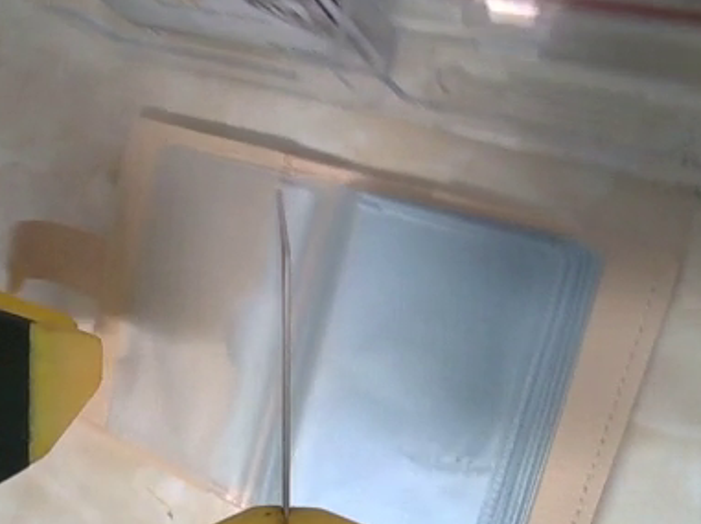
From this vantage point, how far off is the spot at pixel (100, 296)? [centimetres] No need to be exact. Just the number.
24
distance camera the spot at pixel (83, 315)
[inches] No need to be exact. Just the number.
9
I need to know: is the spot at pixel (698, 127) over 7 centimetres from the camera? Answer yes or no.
Yes.
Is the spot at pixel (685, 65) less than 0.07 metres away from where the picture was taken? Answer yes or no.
No.
